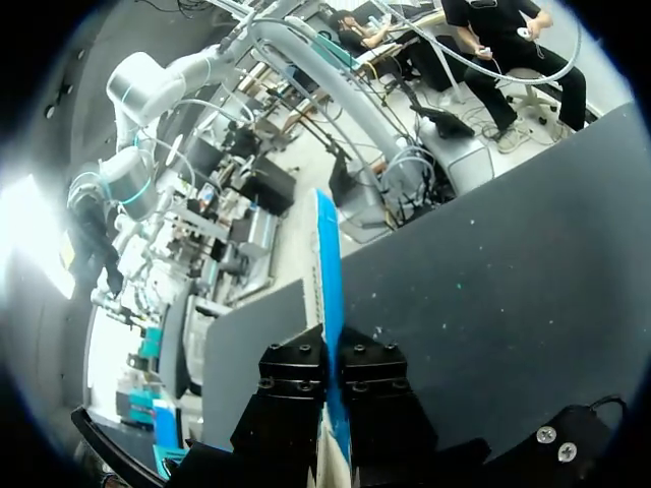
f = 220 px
Operator: What's the distance from my viewpoint to the insole @ (328, 285)? Use inches. Answer in JSON.
Robot: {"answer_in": 3.8}
Operator: i need the depth for the surface at (309, 353)
Use inches. Answer in JSON.
Robot: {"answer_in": 3.0}
Operator: Which has the lower depth value, the surface at (471, 252) or the surface at (284, 147)? Answer in JSON.
Robot: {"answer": "surface at (471, 252)"}
